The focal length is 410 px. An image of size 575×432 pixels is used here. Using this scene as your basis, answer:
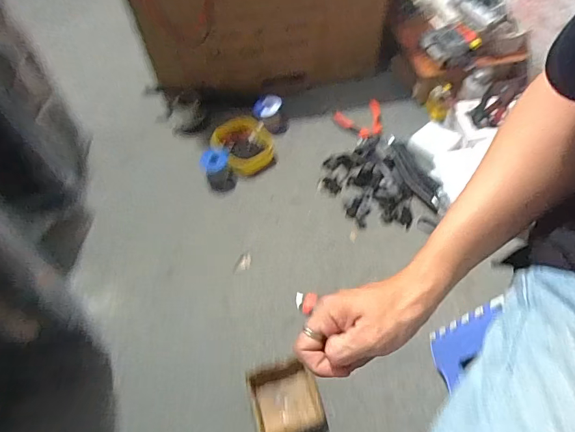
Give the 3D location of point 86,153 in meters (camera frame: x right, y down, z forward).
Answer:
(-0.471, -0.147, 0.962)

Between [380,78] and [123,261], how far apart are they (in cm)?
82.2

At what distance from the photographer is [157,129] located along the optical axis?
3.511 feet

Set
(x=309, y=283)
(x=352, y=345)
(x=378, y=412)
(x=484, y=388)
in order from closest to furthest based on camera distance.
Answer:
(x=484, y=388) < (x=352, y=345) < (x=378, y=412) < (x=309, y=283)

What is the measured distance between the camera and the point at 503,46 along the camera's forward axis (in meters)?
0.987

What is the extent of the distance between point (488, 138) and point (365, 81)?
409 mm

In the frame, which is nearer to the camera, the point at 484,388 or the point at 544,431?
the point at 544,431

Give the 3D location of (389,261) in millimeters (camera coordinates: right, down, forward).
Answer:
(202, 91, 815)

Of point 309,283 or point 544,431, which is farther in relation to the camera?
point 309,283

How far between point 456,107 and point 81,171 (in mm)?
883

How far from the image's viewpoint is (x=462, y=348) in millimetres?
603

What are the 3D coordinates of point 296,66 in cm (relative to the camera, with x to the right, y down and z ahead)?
(2.5, -40.3, 110.3)

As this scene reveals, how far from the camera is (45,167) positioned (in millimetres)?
834

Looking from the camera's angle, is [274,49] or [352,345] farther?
[274,49]

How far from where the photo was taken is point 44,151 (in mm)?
817

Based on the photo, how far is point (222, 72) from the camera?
105.5cm

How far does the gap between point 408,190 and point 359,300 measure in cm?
58.8

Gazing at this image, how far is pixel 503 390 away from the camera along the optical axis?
27.7 cm

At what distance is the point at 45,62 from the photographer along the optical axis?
100.1 centimetres

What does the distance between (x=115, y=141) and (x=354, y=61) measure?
2.282ft

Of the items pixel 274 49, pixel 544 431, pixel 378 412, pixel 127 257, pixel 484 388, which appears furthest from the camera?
pixel 274 49

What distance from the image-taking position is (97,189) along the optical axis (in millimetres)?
952

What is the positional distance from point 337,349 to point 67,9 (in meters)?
1.856
